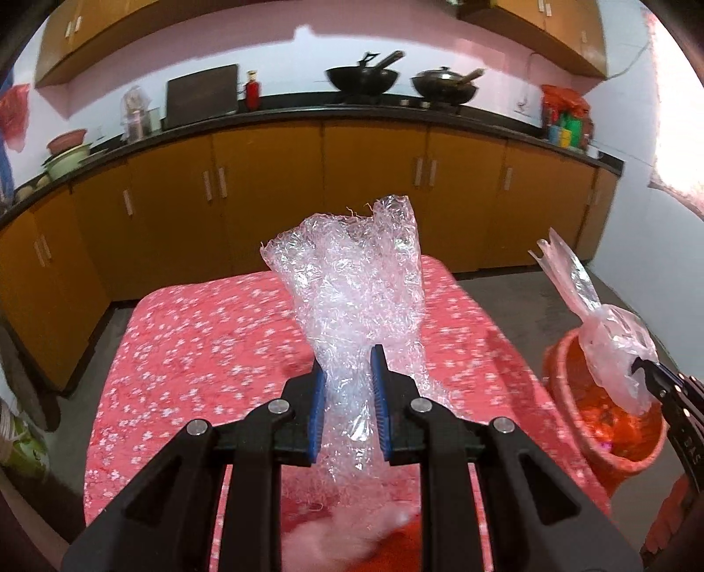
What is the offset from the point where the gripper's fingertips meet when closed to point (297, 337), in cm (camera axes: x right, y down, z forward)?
(-6.8, 2.8, 20.3)

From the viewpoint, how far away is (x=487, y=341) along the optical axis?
0.326 meters

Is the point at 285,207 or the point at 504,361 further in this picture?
the point at 285,207

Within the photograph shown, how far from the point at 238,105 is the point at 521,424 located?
1560mm

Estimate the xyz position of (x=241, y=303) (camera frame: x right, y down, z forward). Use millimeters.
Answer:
(-164, 24, 380)

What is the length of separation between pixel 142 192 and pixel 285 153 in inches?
22.97

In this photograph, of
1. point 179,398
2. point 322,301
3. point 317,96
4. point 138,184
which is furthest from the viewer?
point 317,96

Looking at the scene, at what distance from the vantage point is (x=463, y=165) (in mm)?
930

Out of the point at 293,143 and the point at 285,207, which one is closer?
the point at 293,143

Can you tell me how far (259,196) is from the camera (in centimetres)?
88.5

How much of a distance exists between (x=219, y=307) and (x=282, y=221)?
648 mm

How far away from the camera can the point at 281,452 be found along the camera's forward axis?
0.202ft

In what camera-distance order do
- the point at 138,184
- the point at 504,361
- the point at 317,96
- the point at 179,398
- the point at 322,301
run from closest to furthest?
the point at 322,301
the point at 179,398
the point at 504,361
the point at 138,184
the point at 317,96

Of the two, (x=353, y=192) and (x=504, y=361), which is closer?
(x=504, y=361)

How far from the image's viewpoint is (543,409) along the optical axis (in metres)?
0.235

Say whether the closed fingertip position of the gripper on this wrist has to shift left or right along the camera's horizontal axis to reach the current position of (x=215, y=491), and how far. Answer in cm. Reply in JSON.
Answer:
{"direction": "left", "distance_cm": 3.6}

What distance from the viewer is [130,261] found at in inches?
35.57

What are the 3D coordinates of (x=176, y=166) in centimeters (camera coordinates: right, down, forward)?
(-62.1, -42.8, 74.5)

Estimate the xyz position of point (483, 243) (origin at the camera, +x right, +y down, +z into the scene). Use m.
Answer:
(0.627, -0.209, 1.174)

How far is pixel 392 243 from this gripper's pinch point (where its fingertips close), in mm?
64

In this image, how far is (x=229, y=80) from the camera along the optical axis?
3.173ft

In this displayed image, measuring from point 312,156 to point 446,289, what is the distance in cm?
67.5

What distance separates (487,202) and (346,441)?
1.197 m

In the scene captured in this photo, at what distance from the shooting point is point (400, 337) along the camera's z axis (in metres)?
0.129

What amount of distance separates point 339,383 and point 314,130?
88.5 centimetres

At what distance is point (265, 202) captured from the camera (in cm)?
90.2

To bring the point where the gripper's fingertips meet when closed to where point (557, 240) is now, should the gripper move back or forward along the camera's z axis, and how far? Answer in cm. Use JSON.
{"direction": "forward", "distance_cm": 5.7}
